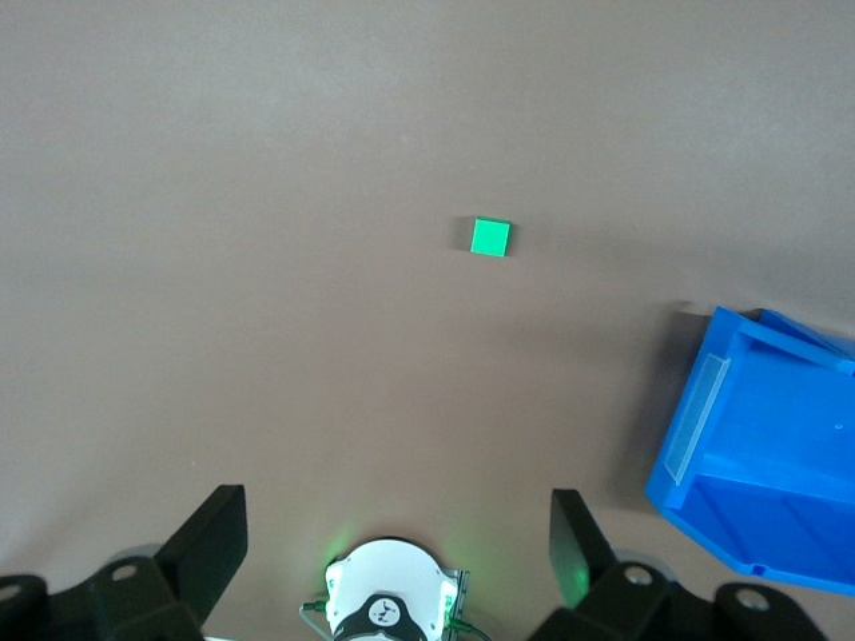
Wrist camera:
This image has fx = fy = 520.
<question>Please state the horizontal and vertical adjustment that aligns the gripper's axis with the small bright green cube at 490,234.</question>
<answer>About 7.1cm to the right and 12.4cm up.</answer>
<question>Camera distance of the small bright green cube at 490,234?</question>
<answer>Close to 53.9cm.</answer>
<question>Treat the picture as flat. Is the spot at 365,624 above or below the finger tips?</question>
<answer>The spot at 365,624 appears below the finger tips in the picture.</answer>
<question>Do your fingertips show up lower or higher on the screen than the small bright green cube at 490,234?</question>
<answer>In the frame, the fingertips appear lower than the small bright green cube at 490,234.</answer>
